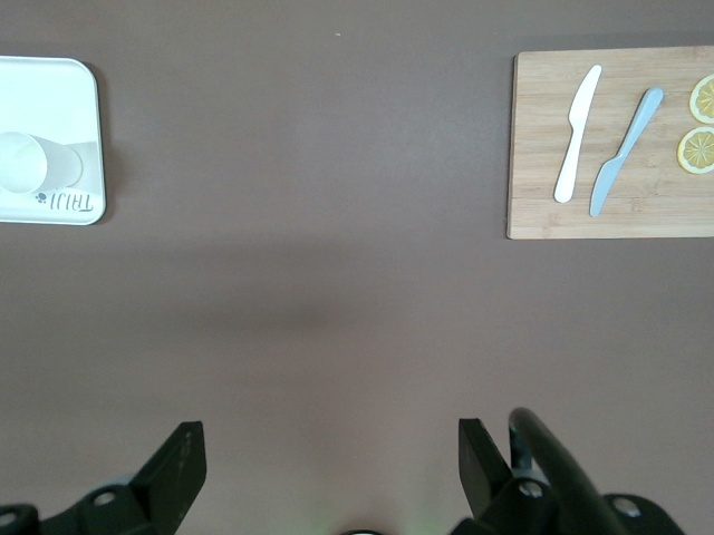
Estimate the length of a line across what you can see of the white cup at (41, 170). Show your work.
True size ≈ 6.2 cm
Edges: (41, 138), (41, 190)
Apparent size = 190 - 138 = 52 px
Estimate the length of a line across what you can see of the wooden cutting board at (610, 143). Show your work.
True size ≈ 24.0 cm
Edges: (610, 49), (610, 237)
Apparent size = 237 - 49 = 188 px
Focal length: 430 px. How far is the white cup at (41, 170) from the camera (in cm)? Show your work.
Depth = focal length × true size / apparent size = 430 × 6.2 / 52 = 51.3 cm
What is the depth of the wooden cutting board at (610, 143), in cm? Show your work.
Depth = focal length × true size / apparent size = 430 × 24.0 / 188 = 54.9 cm
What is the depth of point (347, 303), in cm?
62.5
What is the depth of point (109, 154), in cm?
59.5
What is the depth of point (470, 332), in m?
0.627
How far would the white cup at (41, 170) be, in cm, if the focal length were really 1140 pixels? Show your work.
Depth = focal length × true size / apparent size = 1140 × 6.2 / 52 = 135.9 cm
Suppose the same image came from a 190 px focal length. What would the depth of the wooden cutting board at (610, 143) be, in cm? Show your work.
Depth = focal length × true size / apparent size = 190 × 24.0 / 188 = 24.3 cm
